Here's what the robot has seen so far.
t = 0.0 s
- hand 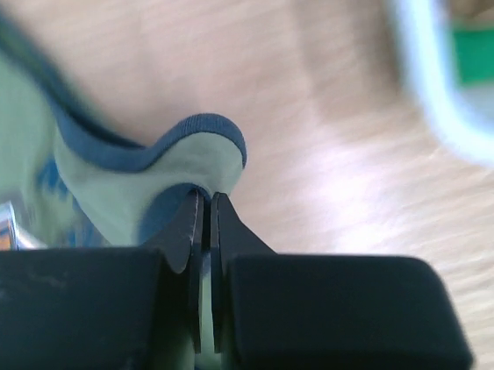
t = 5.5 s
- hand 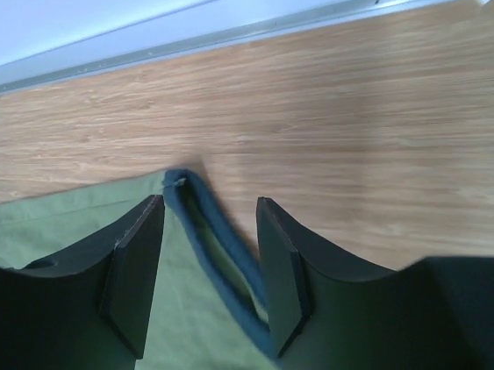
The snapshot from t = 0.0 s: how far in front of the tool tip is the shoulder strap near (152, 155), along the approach That'd be 3.9 cm.
